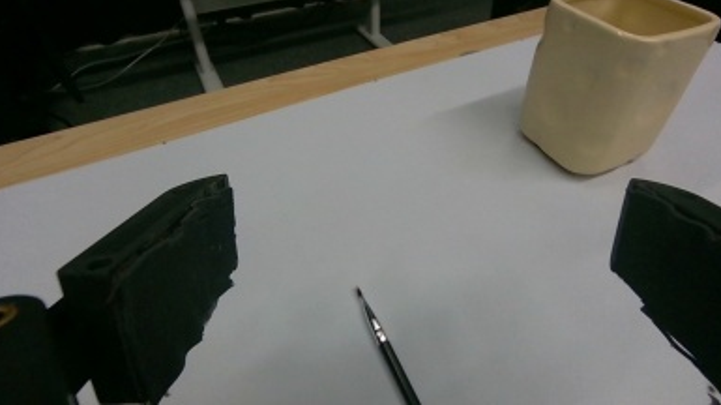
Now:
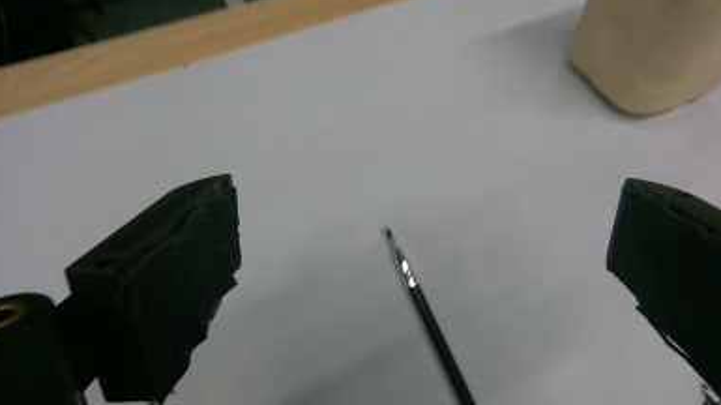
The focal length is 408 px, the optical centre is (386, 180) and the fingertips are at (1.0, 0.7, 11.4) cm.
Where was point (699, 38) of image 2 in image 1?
[623, 107]
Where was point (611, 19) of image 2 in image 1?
[549, 95]
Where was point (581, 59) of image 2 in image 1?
[529, 129]
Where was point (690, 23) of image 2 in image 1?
[612, 94]
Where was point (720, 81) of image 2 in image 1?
[650, 144]
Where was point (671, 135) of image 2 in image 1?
[616, 192]
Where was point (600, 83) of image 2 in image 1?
[548, 149]
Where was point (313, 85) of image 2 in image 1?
[286, 157]
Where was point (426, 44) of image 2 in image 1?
[390, 119]
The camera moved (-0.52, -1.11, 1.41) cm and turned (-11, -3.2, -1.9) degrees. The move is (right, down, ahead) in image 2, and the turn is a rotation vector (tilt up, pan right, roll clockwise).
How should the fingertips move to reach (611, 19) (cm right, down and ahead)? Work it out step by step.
Match in image 1: (549, 95)
Lens distortion: small, but the point shifts too little to triangulate reliably
Estimated depth ~ 25.2 cm
Right of the camera ~ 14.1 cm
Down from the camera ~ -10.0 cm
From the fingertips = (right, down, depth) - fingertips = (14.1, -10.0, 25.2) - (1.0, 0.7, 11.4) = (13.1, -10.7, 13.8) cm
If I closed now, would that point be between the fingertips? no
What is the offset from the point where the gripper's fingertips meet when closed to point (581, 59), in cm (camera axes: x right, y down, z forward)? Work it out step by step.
Match in image 1: (529, 129)
Lens distortion: small, but the point shifts too little to triangulate reliably
Estimated depth ~ 28.7 cm
Right of the camera ~ 13.9 cm
Down from the camera ~ -8.6 cm
From the fingertips = (right, down, depth) - fingertips = (13.9, -8.6, 28.7) - (1.0, 0.7, 11.4) = (12.9, -9.3, 17.3) cm
If I closed now, would that point be between the fingertips? no
